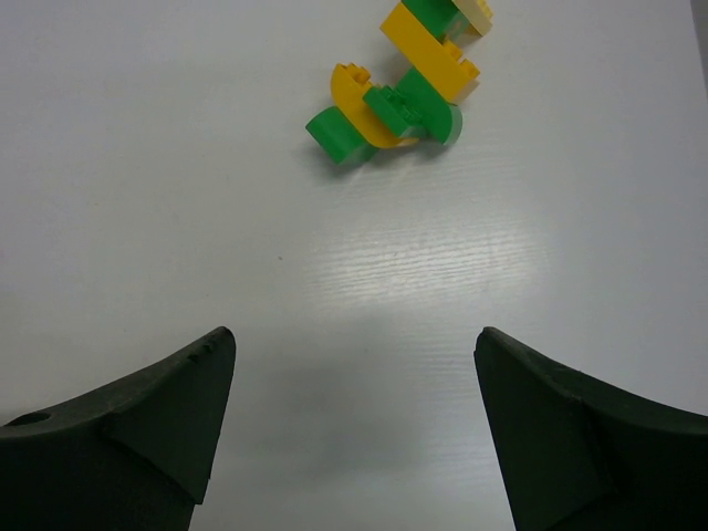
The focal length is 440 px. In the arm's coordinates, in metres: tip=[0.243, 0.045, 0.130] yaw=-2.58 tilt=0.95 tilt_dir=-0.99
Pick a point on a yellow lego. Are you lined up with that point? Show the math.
Yellow lego: pixel (350, 83)
Going straight down, the gripper lands at: (362, 325)
Offset right in the picture ≈ -0.005 m
Offset up in the picture ≈ 0.147 m
Picture right, in the arm's axes = (cos(yaw), sin(yaw)) = (cos(-2.58), sin(-2.58)) = (-0.846, -0.533)
Picture up, in the arm's axes = (-sin(yaw), cos(yaw)) = (0.533, -0.846)
Move = offset right · picture right + offset up · picture up = -0.005 · (-0.846, -0.533) + 0.147 · (0.533, -0.846) = (0.083, -0.122) m
Target = tip + move = (0.243, 0.045) + (0.083, -0.122) = (0.326, -0.077) m
Distance to move = √(0.083² + (-0.122)²) = 0.148 m
Lined up (within 0.02 m)? 0.148 ≥ 0.02, so no
